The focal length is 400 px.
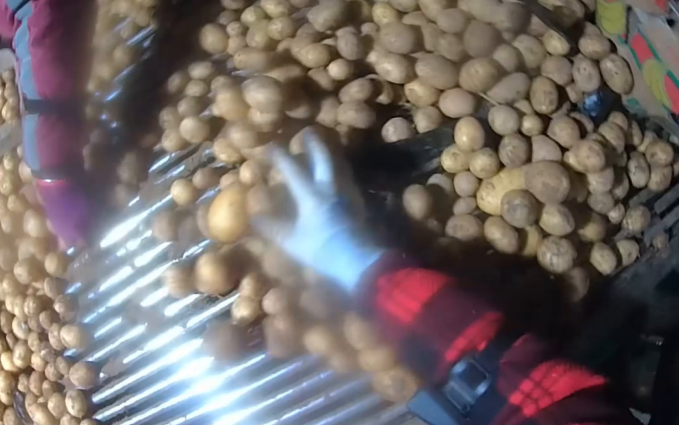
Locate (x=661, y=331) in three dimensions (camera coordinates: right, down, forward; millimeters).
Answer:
(1113, 391, 1010)

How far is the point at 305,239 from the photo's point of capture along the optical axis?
0.41 meters

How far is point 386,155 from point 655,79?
0.41 meters

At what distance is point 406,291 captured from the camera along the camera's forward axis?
0.36 meters

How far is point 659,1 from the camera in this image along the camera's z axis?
34.3cm

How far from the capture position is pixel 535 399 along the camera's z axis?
0.829 ft

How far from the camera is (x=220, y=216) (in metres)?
0.48

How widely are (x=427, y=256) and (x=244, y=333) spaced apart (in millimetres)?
274

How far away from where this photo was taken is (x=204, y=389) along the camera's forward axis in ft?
1.72

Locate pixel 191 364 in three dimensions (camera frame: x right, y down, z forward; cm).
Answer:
(-22.2, 22.1, 53.3)

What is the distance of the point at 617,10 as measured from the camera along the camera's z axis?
0.41 m

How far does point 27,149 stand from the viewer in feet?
1.37

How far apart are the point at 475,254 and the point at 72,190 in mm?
643

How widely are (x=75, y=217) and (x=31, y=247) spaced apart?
10.7cm

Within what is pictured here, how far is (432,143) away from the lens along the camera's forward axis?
0.54 m

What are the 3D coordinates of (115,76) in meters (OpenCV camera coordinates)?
(-0.399, -0.248, 0.604)
